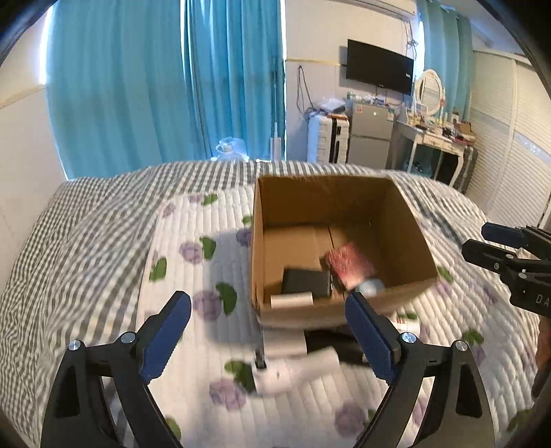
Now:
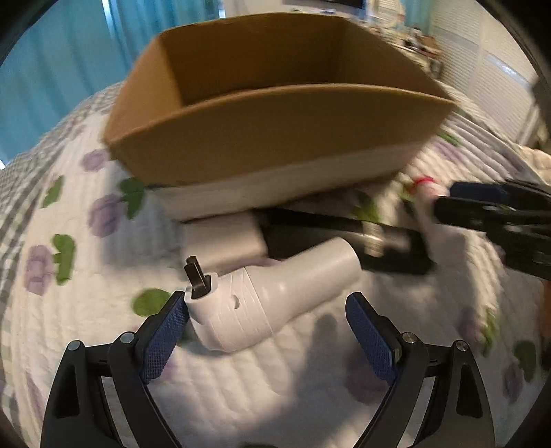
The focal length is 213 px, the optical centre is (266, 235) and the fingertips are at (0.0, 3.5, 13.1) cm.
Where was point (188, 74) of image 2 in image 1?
[272, 211]
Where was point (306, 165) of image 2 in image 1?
[341, 316]
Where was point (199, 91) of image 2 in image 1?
[277, 222]
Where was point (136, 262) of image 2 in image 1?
[230, 342]
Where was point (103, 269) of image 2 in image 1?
[207, 343]
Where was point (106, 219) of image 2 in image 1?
[208, 310]
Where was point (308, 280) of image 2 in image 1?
[313, 369]
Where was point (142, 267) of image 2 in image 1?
[233, 347]
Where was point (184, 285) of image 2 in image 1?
[253, 361]
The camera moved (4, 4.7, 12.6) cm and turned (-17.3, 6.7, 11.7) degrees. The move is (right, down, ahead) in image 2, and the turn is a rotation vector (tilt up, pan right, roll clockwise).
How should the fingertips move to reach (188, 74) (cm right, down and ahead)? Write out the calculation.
Match in image 1: (272, 211)
Lens distortion: too large to triangulate
Estimated depth ≈ 17.3 cm
Right of the camera ≈ -8.7 cm
Down from the camera ≈ -17.8 cm
From the fingertips = (right, down, depth) - fingertips = (-8.7, -17.8, 17.3) - (0.0, 3.5, 13.1) = (-8.7, -21.3, 4.2) cm
Would the fingertips close on that exact spot? no
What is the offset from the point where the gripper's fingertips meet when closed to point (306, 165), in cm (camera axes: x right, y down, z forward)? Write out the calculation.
Match in image 1: (341, 316)
Lens distortion: too large to triangulate
Estimated depth ≈ 11.3 cm
Right of the camera ≈ 2.2 cm
Down from the camera ≈ -3.9 cm
From the fingertips = (right, down, depth) - fingertips = (2.2, -3.9, 11.3) - (0.0, 3.5, 13.1) = (2.2, -7.4, -1.8) cm
Would the fingertips close on that exact spot? no
